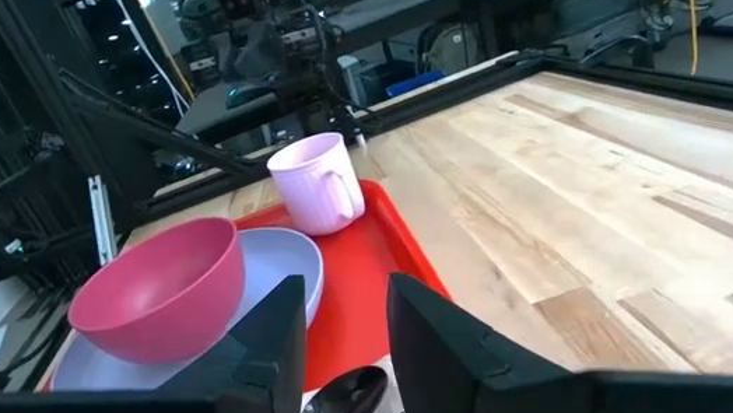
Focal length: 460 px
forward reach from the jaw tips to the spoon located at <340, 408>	0.112 m
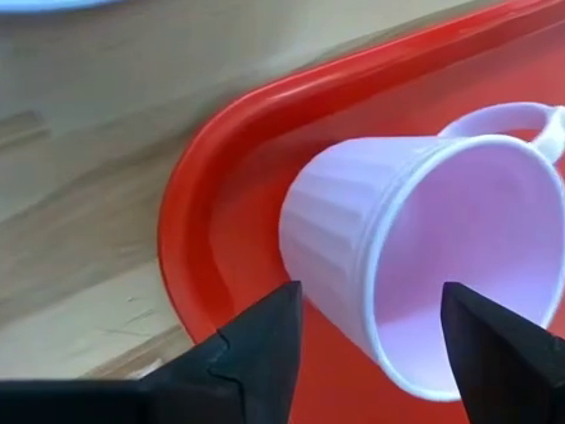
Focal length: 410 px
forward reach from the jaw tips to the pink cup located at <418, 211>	0.077 m
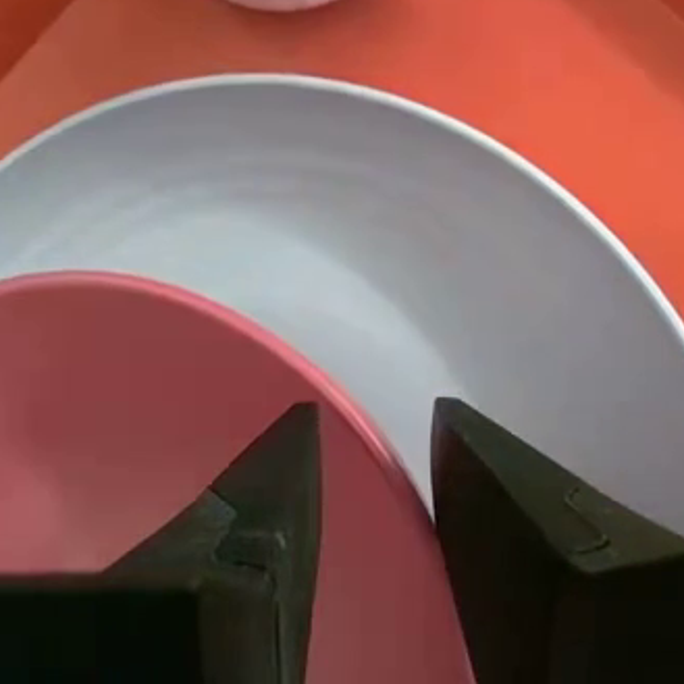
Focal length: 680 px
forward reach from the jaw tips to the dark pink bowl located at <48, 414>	0.032 m
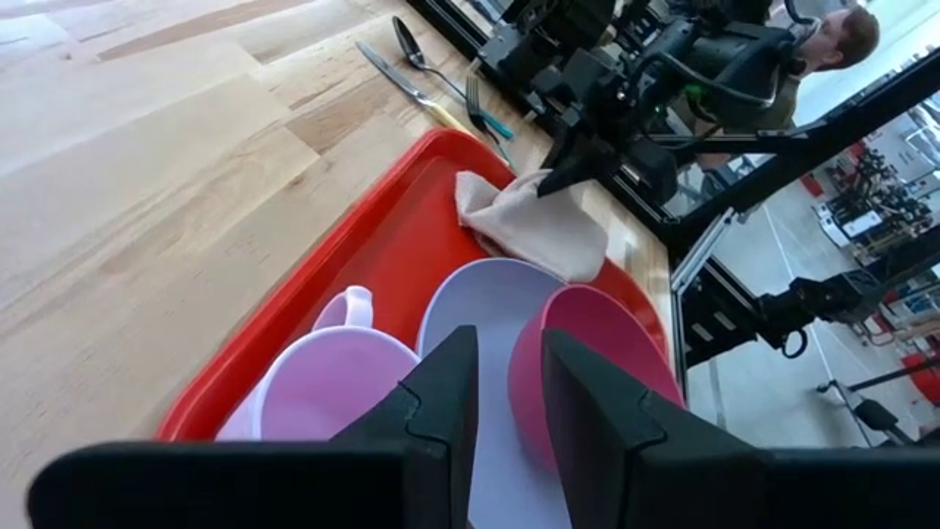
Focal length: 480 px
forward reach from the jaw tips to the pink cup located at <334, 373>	0.103 m
